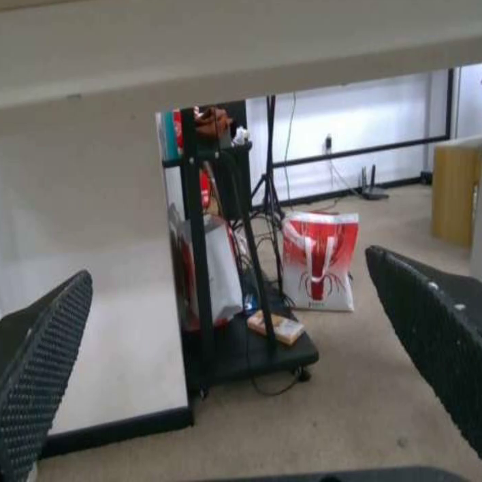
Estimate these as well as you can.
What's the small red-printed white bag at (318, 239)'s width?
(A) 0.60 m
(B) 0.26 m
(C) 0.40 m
(B)
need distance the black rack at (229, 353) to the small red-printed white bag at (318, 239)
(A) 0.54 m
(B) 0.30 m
(A)
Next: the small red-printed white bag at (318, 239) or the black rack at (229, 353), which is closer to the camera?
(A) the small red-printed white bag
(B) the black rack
(B)
